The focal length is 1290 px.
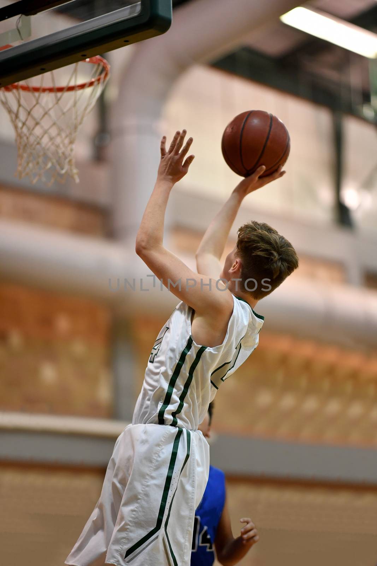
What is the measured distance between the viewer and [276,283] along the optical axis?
5191 mm

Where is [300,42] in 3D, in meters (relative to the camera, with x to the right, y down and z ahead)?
(1.58, -3.39, 18.16)

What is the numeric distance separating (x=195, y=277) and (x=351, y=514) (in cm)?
1128

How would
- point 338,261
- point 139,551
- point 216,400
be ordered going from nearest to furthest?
point 139,551 → point 216,400 → point 338,261

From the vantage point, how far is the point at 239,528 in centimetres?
1370

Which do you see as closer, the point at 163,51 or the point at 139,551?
the point at 139,551

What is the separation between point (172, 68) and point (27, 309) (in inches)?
111

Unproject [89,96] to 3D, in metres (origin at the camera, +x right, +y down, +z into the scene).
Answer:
(-0.77, -1.45, 9.98)

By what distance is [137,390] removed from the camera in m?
13.7

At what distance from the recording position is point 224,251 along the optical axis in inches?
619

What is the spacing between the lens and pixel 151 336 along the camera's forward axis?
1407 centimetres

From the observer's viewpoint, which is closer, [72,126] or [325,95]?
[72,126]

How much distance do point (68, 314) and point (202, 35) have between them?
3.31 metres

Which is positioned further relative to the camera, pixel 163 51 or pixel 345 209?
pixel 345 209

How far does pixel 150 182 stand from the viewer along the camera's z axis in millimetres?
12961

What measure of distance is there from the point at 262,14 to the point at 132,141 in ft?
10.4

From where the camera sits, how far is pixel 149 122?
523 inches

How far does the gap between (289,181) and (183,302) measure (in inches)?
507

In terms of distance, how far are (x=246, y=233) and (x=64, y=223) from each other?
876 centimetres

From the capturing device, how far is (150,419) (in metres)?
4.81

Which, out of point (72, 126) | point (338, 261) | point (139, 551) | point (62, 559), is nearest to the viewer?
point (139, 551)

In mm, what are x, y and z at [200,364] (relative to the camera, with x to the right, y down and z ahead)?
(45, 307, 4844)

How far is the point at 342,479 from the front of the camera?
50.6 feet
